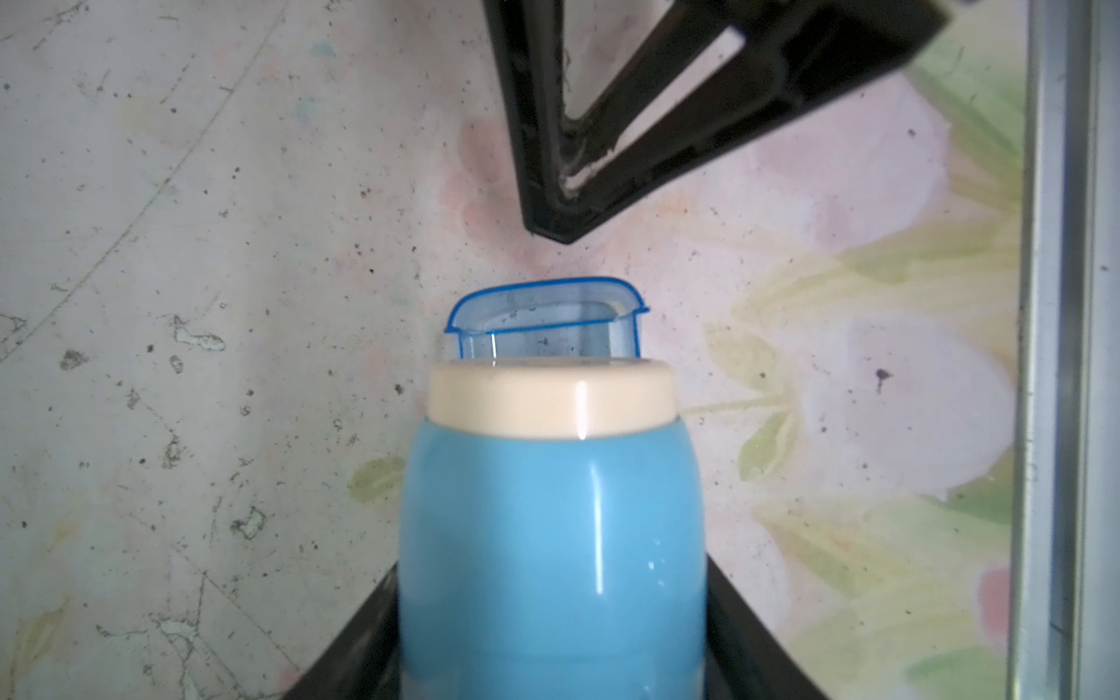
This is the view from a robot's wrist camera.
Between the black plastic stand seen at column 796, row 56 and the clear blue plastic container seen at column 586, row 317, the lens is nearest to the black plastic stand.
